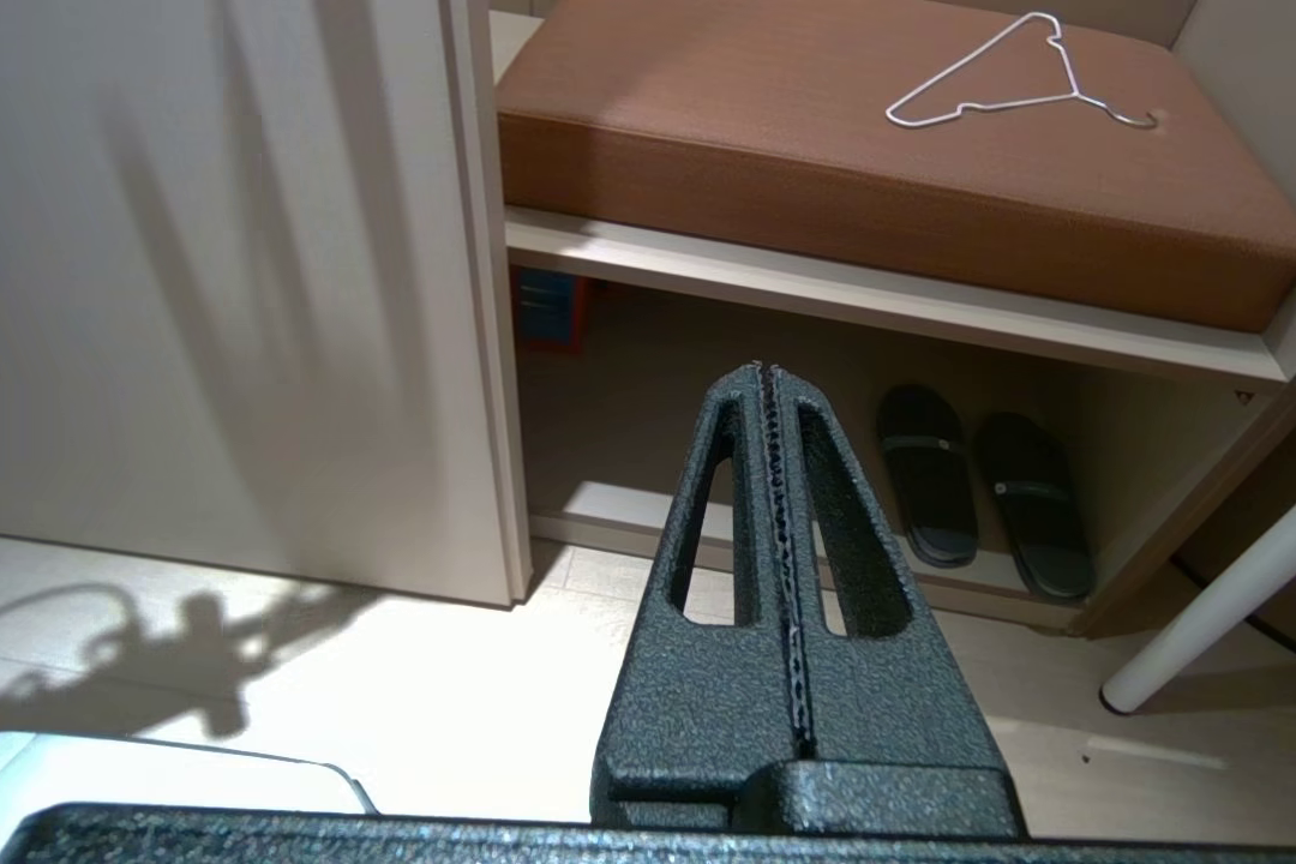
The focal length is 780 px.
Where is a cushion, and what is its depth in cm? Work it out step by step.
Pixel: (691, 121)
Edge pixels: (512, 66), (1286, 201)
Size in pixels = sqrt((1286 - 512)^2 + (201 - 66)^2) = 786 px
Actual size ≈ 65.9 cm
Distance = focal length * actual size / size in pixels = 780 * 65.9 / 786 = 65.4 cm
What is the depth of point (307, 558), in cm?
84.1
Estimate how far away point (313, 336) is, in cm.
60.8
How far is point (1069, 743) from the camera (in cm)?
83.5
